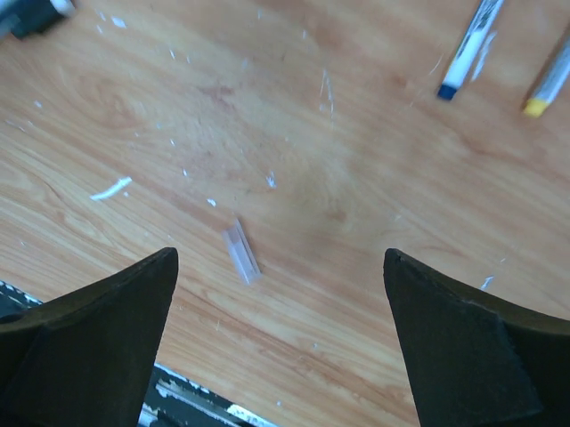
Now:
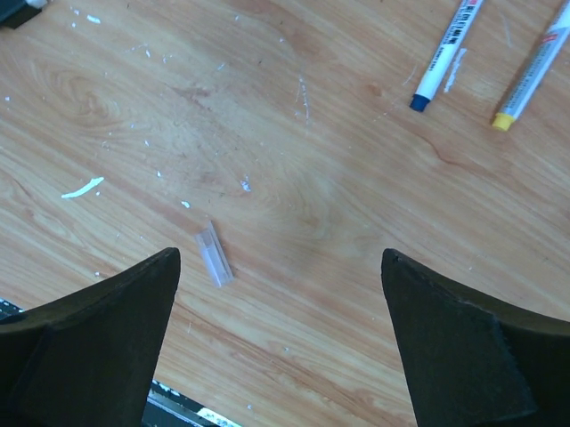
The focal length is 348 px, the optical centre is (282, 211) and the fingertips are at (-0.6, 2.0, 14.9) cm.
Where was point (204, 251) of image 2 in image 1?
[232, 248]
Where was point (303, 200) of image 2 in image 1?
[329, 195]
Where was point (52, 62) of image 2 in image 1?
[79, 66]
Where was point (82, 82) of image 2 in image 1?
[108, 85]
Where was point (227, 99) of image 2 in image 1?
[251, 95]
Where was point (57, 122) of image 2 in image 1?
[85, 125]
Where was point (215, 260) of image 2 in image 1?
[242, 257]
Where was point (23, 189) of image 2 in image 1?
[54, 191]
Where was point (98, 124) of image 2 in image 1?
[124, 125]
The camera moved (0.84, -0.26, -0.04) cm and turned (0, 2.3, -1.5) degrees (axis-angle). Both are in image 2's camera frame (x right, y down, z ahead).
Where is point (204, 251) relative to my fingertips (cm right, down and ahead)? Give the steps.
Match in image 1: (232, 248)
Lens distortion: small
Corrected for the turn = (232, 248) rotated by (0, -2.3, 1.5) degrees = (217, 247)
Disparity in x = 217 - 204 = 13 px
Pixels from centre = 217 - 282 = -65 px
Depth = (focal length · move right - pixels from centre · move ahead) / disparity = (348 · 0.84 - (-65) · (-0.04)) / 13 = (292.32 - 2.6) / 13 = 289.72 / 13 = 22.3 cm
Right of the camera = (x - centre x) · depth / focal length = (204 - 282) · 22.3 / 348 = -5.0 cm
Down from the camera = (y - centre y) · depth / focal length = (251 - 211) · 22.3 / 348 = 2.6 cm
Offset = (right, down, depth) - fingertips = (-5.0, 2.6, 22.3) - (-0.6, 2.0, 14.9) = (-4.4, 0.6, 7.4) cm
Between the fingers? no
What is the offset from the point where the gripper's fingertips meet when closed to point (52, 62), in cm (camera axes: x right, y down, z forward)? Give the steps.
Match in image 1: (79, 66)
Lens distortion: small, but there's too little parallax to triangulate reliably
Depth ≈ 21.6 cm
Right of the camera ≈ -14.5 cm
Down from the camera ≈ -9.4 cm
Offset = (right, down, depth) - fingertips = (-14.5, -9.4, 21.6) - (-0.6, 2.0, 14.9) = (-13.9, -11.4, 6.7) cm
Between the fingers? no
